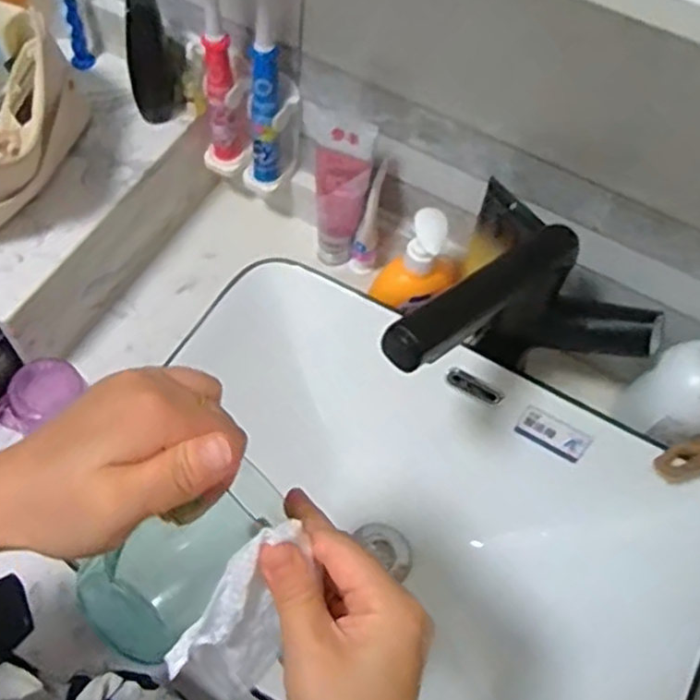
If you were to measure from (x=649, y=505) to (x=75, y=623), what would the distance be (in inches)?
17.83

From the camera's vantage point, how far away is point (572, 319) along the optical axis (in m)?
0.578

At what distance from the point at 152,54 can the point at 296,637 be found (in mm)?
521

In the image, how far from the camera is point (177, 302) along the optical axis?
684 millimetres

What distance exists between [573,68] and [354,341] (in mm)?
290

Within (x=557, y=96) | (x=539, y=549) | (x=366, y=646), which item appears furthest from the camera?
(x=557, y=96)

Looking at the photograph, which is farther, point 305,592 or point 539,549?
point 539,549

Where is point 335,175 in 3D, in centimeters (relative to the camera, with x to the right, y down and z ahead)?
(-1.4, -14.6, 63.0)

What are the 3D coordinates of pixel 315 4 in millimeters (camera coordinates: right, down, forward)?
(-39, -355, 788)

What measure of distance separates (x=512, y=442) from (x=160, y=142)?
0.407m

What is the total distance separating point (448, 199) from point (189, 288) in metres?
0.252

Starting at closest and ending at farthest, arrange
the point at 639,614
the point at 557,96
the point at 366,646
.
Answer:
the point at 366,646 < the point at 639,614 < the point at 557,96

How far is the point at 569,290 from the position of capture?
2.048 feet

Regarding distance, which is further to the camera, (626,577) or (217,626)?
(626,577)

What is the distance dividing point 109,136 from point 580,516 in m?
0.517

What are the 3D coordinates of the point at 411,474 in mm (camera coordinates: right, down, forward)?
(54, 112, 645)

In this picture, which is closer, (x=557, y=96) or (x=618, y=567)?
(x=618, y=567)

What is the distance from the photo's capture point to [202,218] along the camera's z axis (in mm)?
732

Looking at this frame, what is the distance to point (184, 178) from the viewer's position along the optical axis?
2.291 ft

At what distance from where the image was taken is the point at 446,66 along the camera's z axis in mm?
739

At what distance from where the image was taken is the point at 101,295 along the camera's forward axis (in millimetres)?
654

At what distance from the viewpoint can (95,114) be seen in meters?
0.653

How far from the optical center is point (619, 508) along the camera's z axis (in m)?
0.585
